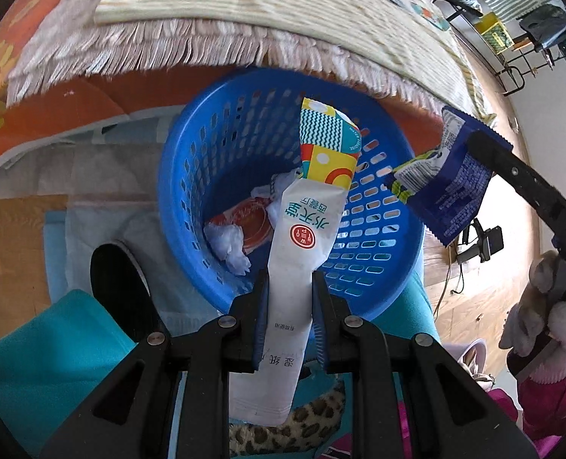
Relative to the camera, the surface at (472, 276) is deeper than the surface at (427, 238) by 4.0 inches.
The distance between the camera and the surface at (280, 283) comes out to 4.4 inches.
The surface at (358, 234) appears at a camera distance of 12.2 inches.
